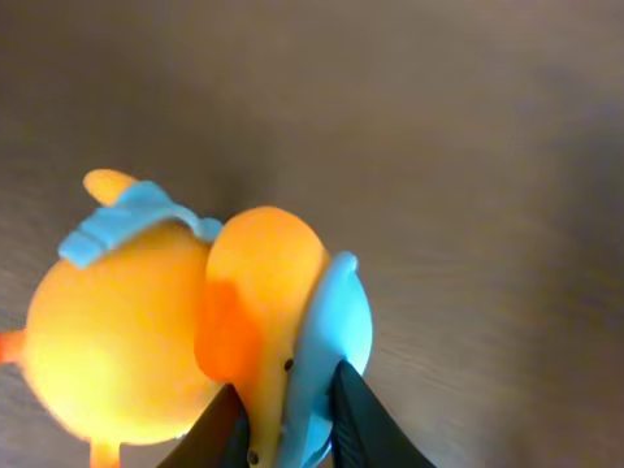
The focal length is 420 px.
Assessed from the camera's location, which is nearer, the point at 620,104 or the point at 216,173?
the point at 216,173

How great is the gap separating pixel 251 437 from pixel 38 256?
0.118 m

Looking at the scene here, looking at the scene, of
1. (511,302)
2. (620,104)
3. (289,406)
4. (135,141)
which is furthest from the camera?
(620,104)

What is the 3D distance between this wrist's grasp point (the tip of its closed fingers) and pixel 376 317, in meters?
0.085

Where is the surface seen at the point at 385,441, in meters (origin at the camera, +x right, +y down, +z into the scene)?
(0.010, 0.030, 0.060)

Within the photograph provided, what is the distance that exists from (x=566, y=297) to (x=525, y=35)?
12.4 centimetres

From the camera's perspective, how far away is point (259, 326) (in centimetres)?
8.1

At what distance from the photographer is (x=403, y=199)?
18.2 cm

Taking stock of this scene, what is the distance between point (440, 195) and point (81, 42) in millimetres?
158

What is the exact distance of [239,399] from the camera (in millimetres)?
76

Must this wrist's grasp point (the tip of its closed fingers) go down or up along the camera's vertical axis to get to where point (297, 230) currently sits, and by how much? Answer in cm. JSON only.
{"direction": "up", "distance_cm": 3.5}

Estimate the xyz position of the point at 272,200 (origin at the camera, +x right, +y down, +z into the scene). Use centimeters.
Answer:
(-1.6, -1.3, 17.0)

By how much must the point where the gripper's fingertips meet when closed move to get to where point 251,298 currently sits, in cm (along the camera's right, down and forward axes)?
(-0.8, -2.1, -1.2)

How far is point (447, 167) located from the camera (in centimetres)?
18.8

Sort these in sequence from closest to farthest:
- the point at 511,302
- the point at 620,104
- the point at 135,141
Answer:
the point at 135,141
the point at 511,302
the point at 620,104

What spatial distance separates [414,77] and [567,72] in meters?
0.081

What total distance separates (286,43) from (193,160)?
6.4 centimetres

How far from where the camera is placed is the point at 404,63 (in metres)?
0.188

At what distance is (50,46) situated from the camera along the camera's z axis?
157 millimetres

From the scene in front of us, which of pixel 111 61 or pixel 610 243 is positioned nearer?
pixel 111 61

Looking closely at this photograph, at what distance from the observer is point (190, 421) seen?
107mm

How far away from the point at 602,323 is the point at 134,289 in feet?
0.667

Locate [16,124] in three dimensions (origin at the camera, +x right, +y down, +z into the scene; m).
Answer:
(-0.110, -0.041, 0.152)

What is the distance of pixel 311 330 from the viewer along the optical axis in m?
0.084

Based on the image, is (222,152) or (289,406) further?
(222,152)

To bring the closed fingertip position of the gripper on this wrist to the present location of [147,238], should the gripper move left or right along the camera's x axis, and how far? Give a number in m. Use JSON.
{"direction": "left", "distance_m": 0.039}

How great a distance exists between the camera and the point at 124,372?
4.01 inches
